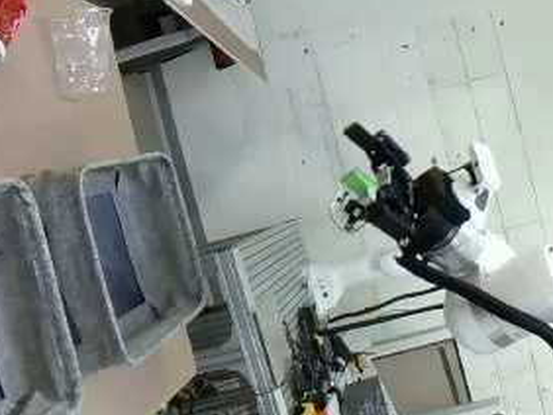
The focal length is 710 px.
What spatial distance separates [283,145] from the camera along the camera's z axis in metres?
3.465

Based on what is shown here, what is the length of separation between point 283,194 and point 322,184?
199 mm

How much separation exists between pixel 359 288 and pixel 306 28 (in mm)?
1282

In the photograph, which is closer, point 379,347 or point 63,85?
point 63,85

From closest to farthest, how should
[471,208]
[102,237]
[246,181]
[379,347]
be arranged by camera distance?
1. [471,208]
2. [102,237]
3. [379,347]
4. [246,181]

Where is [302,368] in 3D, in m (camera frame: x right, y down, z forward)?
(0.086, 0.550, 2.382)

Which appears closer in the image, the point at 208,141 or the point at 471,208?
the point at 471,208

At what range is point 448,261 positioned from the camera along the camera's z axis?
34.14 inches

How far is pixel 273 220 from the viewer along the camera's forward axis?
11.514 feet

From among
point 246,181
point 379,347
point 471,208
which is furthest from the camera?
point 246,181

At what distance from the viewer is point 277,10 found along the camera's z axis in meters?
3.404

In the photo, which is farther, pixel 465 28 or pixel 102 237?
pixel 465 28

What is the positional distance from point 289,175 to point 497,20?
4.163 feet

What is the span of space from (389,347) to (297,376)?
0.872 m

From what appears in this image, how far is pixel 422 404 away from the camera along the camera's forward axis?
9.196ft

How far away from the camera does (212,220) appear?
355.6 centimetres

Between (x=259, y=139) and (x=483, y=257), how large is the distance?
2669 mm

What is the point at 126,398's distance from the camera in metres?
0.865

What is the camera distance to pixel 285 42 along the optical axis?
3.413 meters

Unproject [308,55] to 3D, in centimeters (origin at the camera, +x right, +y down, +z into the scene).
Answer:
(15.0, -73.8, 340.3)

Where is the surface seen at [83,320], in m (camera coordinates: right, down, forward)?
(-0.205, 0.117, 0.726)

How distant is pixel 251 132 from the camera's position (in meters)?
3.484

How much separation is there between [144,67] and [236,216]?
86.6cm
